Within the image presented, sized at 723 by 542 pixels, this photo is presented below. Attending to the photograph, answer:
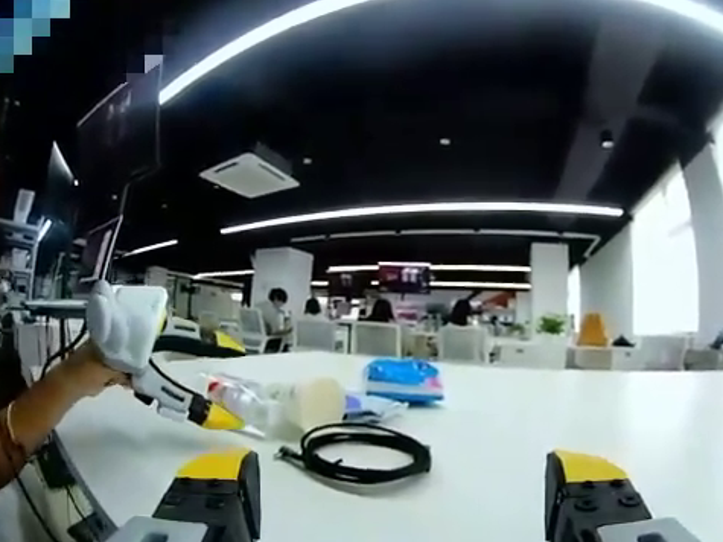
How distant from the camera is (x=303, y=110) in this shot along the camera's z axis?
2.73 m

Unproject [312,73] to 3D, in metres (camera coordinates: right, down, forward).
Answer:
(-0.438, -1.626, 2.281)

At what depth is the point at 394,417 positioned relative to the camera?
443 mm

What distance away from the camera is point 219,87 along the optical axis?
233.7 cm

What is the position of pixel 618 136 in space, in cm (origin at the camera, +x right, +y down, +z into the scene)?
(244.2, -145.6, 223.5)

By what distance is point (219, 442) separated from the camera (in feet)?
0.96

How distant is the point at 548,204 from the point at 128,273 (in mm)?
7188

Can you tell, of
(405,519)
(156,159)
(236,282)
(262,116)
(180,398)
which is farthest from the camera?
(236,282)

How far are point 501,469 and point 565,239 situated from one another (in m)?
5.40

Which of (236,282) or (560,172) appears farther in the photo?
(236,282)

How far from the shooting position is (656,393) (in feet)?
1.55

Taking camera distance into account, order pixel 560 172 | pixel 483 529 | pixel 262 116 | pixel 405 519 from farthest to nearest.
pixel 560 172 > pixel 262 116 > pixel 405 519 > pixel 483 529

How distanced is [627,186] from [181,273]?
6808mm

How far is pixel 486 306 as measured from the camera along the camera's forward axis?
15.711 ft

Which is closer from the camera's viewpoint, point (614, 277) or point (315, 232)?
point (614, 277)

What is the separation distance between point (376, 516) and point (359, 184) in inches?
160.24

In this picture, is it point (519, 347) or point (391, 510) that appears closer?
point (391, 510)

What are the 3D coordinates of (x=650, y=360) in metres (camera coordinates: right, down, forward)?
(2.285, 0.633, 1.725)

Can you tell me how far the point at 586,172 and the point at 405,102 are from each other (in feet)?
7.39

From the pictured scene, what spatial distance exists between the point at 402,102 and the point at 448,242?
2.81m

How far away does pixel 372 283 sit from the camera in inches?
162.35

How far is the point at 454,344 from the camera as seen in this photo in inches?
110.28

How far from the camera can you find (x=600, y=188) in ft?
10.32
